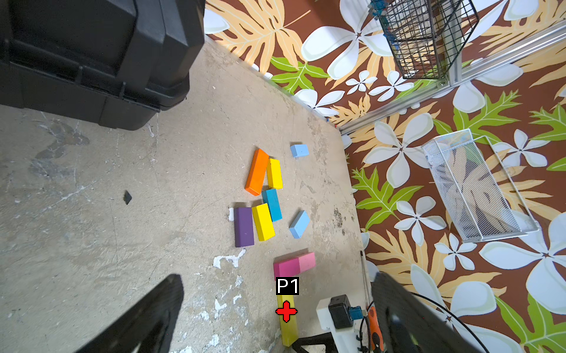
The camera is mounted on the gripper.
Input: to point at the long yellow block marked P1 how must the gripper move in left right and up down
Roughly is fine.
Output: Correction is 0 inches right and 11 inches down.
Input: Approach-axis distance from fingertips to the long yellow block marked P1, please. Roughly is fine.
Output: About 6 inches along the axis.
